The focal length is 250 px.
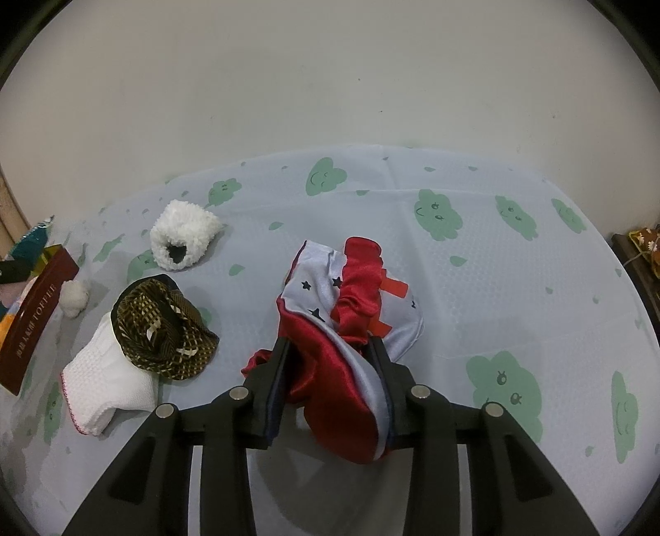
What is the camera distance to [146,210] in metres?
0.290

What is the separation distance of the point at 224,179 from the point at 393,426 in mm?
328

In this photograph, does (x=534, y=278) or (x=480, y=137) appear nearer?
(x=534, y=278)

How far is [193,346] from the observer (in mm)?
129

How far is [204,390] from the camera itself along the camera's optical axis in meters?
0.121

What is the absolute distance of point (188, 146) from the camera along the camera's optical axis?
0.302 m

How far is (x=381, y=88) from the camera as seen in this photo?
0.814 feet

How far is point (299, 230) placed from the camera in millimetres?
210

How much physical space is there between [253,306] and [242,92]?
0.279 metres

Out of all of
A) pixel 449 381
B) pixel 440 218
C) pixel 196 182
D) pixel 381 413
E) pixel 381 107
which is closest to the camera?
pixel 381 413

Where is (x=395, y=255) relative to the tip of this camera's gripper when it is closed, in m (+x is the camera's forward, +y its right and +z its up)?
(0.048, 0.047, 0.049)

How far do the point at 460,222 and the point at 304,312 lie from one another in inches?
6.48

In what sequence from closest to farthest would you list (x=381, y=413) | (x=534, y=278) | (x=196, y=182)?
1. (x=381, y=413)
2. (x=534, y=278)
3. (x=196, y=182)

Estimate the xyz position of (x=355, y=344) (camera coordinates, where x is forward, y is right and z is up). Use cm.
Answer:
(10.3, 1.1, -3.0)

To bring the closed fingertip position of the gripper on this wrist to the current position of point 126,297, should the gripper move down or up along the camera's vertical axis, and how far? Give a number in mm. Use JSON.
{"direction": "up", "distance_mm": 21}

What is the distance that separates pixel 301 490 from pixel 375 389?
0.217ft

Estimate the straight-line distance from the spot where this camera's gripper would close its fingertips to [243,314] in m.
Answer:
0.063

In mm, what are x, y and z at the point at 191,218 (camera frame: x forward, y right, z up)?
(193, -117, 47)

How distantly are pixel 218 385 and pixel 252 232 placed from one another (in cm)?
13.6

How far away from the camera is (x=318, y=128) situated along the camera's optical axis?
0.963 ft

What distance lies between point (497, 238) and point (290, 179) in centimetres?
22.0

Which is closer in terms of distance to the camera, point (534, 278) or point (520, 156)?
point (534, 278)

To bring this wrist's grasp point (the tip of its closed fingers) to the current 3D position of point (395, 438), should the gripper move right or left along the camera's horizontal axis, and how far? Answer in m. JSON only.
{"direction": "right", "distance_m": 0.018}

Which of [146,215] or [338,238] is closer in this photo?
[338,238]

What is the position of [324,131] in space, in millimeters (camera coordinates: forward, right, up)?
(295, -5, 184)

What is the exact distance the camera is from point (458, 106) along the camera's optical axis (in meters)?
0.246

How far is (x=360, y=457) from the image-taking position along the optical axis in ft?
0.247
